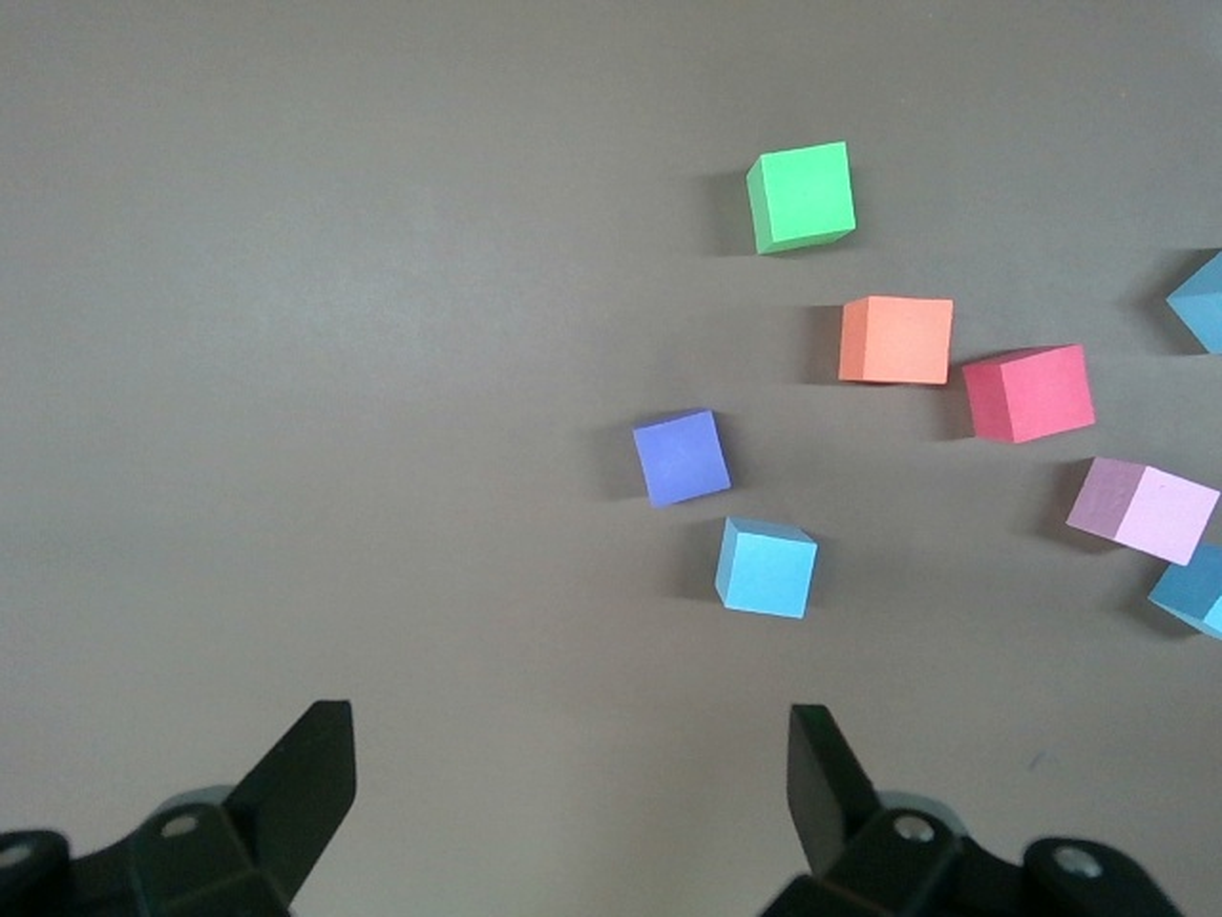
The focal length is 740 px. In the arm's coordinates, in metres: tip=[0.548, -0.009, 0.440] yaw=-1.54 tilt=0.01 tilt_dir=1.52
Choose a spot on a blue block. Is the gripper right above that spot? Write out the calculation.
Blue block: at (766, 568)
Going straight down, the gripper lands at: (609, 495)
Offset right in the image: about 0.116 m
Offset up in the image: about -0.050 m
Image right, in the arm's axes = (cos(yaw), sin(yaw)) = (cos(-1.54), sin(-1.54)) = (0.031, -1.000)
Image up, in the arm's axes = (-sin(yaw), cos(yaw)) = (1.000, 0.031)
Move = offset right * image right + offset up * image up = 0.116 * (0.031, -1.000) + (-0.050) * (1.000, 0.031) = (-0.046, -0.118) m
New position = tip + move = (0.548, -0.009) + (-0.046, -0.118) = (0.502, -0.127) m
Length of the move = sqrt((-0.046)^2 + (-0.118)^2) = 0.127 m
Lined up (within 0.02 m)? 0.127 >= 0.02, so no
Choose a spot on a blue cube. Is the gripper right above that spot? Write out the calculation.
Blue cube: at (676, 447)
Going straight down, the gripper lands at: (609, 495)
Offset right in the image: about 0.051 m
Offset up in the image: about 0.041 m
Image right, in the arm's axes = (cos(yaw), sin(yaw)) = (cos(-1.54), sin(-1.54)) = (0.031, -1.000)
Image up, in the arm's axes = (-sin(yaw), cos(yaw)) = (1.000, 0.031)
Move = offset right * image right + offset up * image up = 0.051 * (0.031, -1.000) + 0.041 * (1.000, 0.031) = (0.043, -0.050) m
New position = tip + move = (0.548, -0.009) + (0.043, -0.050) = (0.591, -0.059) m
Length of the move = sqrt(0.043^2 + (-0.050)^2) = 0.066 m
Lined up (within 0.02 m)? 0.066 >= 0.02, so no
